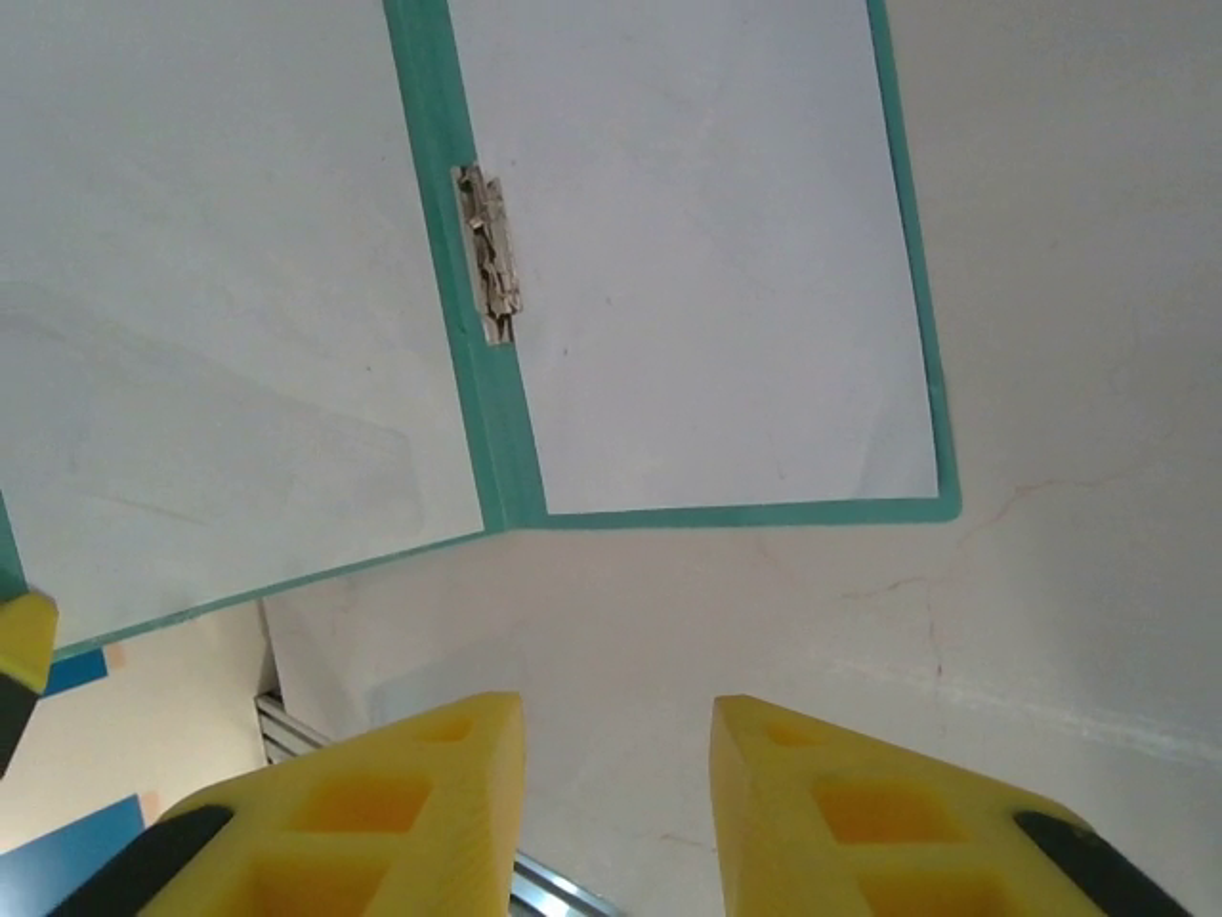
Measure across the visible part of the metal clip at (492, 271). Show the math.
Real size ≈ 9.5 cm
Endpoints: (473, 164), (506, 343)
Size in the image = √((506 − 473)² + (343 − 164)²) = 182 px
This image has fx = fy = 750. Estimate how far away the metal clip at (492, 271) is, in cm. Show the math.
Distance = focal length × real size ÷ size in the image = 750 × 9.5 ÷ 182 = 39.1 cm
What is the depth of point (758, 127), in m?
0.282
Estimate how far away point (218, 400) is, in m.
0.362
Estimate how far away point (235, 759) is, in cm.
81.1
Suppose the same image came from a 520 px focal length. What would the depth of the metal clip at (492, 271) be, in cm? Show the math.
Distance = focal length × real size ÷ size in the image = 520 × 9.5 ÷ 182 = 27.1 cm
